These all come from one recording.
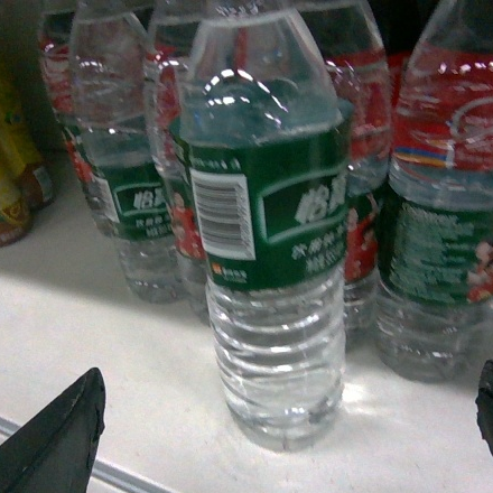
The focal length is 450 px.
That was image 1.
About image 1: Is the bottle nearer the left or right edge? Right.
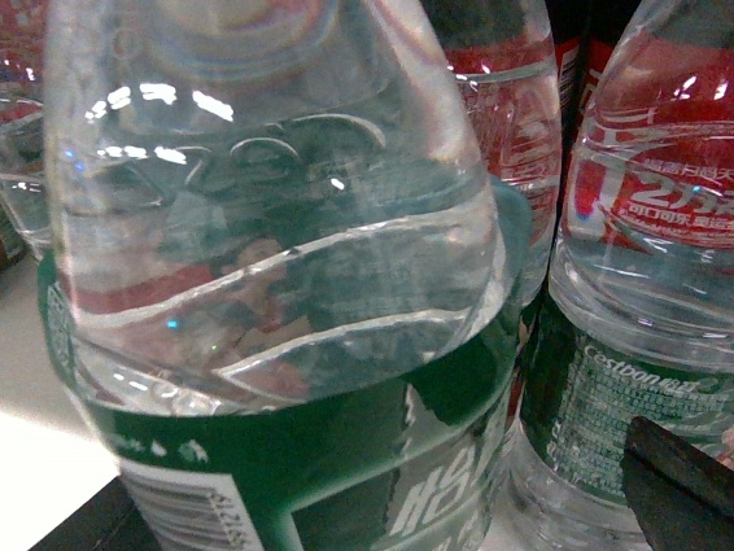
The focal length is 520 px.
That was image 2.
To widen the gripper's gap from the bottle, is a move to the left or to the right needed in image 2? Left.
